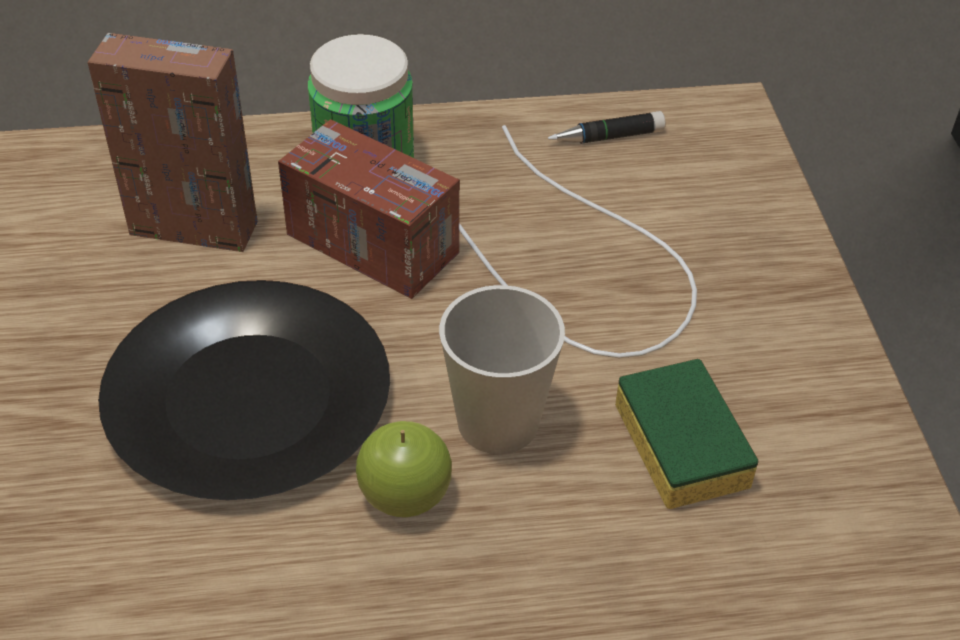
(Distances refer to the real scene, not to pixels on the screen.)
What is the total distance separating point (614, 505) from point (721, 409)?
3.81 inches

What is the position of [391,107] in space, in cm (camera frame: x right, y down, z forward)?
(-6.8, -16.2, 99.4)

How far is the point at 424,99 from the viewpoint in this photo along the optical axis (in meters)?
2.560

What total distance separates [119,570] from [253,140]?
1.387ft

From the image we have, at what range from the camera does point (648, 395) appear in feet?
2.852

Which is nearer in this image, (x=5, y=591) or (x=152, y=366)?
(x=5, y=591)

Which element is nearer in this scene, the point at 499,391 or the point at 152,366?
the point at 499,391

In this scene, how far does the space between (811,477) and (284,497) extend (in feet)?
1.139

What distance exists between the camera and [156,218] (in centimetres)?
99.1

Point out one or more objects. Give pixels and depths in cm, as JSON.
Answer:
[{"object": "plate", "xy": [244, 390], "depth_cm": 90.0}]

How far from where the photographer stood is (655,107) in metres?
1.135

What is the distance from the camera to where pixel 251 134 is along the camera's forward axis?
3.607 feet

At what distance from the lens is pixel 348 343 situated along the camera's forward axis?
0.921 metres

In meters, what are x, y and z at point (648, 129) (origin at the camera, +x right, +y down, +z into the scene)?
(0.142, -0.161, 1.099)

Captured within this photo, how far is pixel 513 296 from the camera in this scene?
0.851 meters

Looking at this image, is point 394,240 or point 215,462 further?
point 394,240

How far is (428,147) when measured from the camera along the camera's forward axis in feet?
3.581

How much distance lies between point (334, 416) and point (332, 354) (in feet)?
0.185
